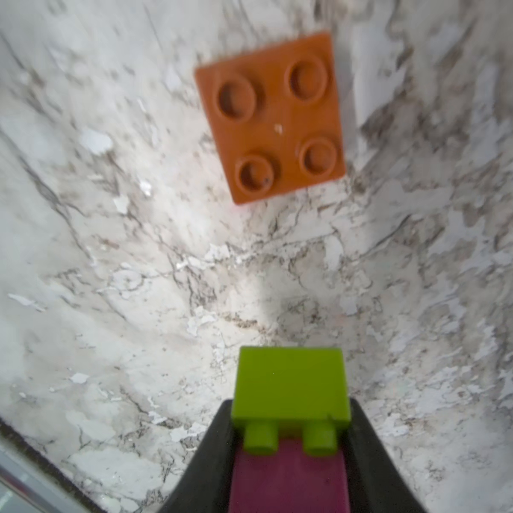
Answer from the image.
- the magenta-pink brick near 289,475 distance to camera: 7 centimeters
- viewer distance to the lime green studded plastic brick near 291,383: 8 centimeters
- est. length of the lime green studded plastic brick near 291,383: 3 centimeters
